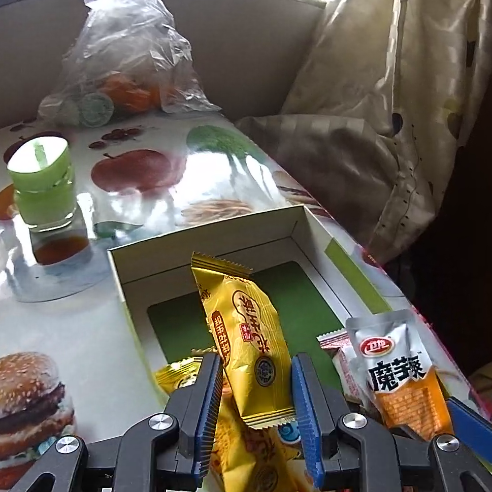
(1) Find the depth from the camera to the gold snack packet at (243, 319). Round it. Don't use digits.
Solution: Twelve centimetres.
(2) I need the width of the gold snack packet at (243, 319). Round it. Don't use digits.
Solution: Three centimetres.
